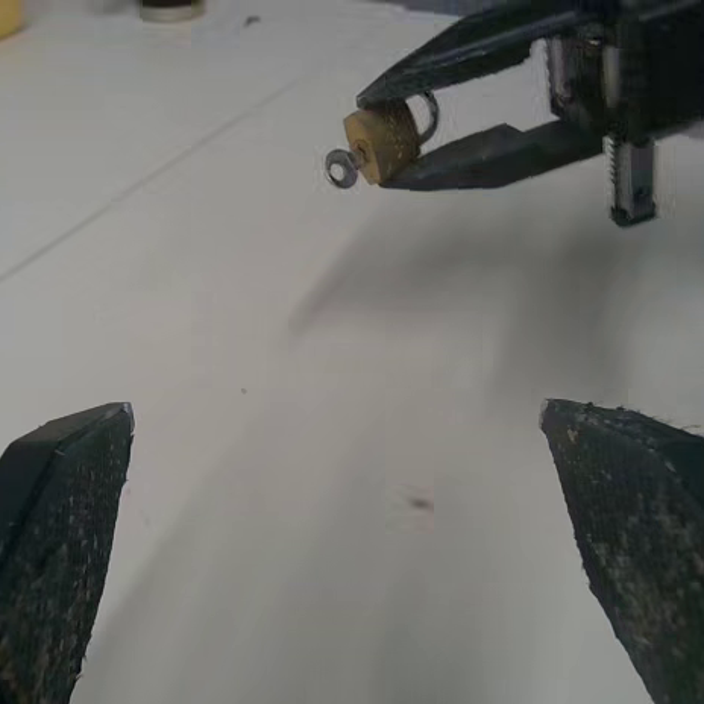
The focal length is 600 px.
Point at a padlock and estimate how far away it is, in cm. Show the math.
Pixel: (386, 141)
Endpoints: (376, 106), (389, 180)
Size in pixels = √((389 − 376)² + (180 − 106)²) = 75 px
Physical size ≈ 2.3 cm
Distance = focal length × physical size / size in pixels = 600 × 2.3 / 75 = 18.4 cm
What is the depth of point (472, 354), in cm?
24.1
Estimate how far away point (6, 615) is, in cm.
6.0
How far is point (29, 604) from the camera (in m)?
0.064
